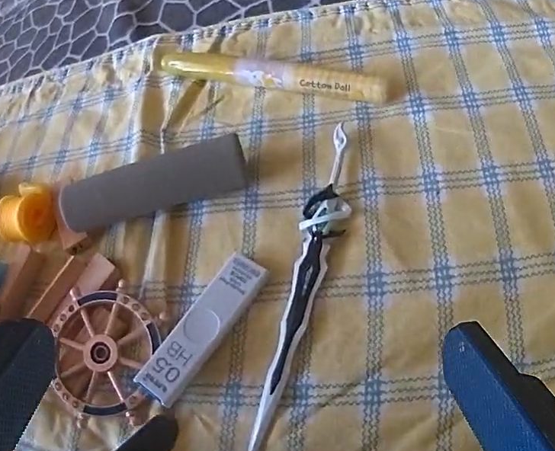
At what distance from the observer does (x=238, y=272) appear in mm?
211

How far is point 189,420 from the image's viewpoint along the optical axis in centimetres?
19.1

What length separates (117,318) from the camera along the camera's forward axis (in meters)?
0.215

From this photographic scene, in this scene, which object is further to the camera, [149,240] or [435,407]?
[149,240]

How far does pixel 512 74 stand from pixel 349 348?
170 millimetres

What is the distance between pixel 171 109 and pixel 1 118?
0.588 feet

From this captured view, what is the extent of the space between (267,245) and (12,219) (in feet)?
0.487

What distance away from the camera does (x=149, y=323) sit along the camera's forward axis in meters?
0.210

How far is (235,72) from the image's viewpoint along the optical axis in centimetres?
26.3

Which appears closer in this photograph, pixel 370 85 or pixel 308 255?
pixel 308 255

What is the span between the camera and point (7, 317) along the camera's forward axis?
0.229m

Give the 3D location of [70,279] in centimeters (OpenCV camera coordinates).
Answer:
(-10.8, 3.0, 22.9)

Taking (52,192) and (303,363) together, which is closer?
(303,363)

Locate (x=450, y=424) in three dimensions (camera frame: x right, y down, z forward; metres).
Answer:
(0.067, 0.078, 0.162)

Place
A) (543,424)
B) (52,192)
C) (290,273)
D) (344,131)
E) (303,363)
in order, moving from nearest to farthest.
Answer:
1. (543,424)
2. (303,363)
3. (290,273)
4. (344,131)
5. (52,192)

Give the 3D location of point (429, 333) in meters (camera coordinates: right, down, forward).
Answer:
(0.062, 0.045, 0.182)

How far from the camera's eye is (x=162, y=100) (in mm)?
281

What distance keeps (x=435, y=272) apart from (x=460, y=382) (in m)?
0.096

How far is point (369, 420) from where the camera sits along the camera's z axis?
172 millimetres

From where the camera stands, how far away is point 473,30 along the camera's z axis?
24.5 cm

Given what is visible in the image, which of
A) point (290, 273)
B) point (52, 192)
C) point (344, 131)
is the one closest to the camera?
point (290, 273)

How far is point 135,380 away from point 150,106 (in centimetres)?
16.8

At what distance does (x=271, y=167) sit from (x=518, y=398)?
18.1 centimetres
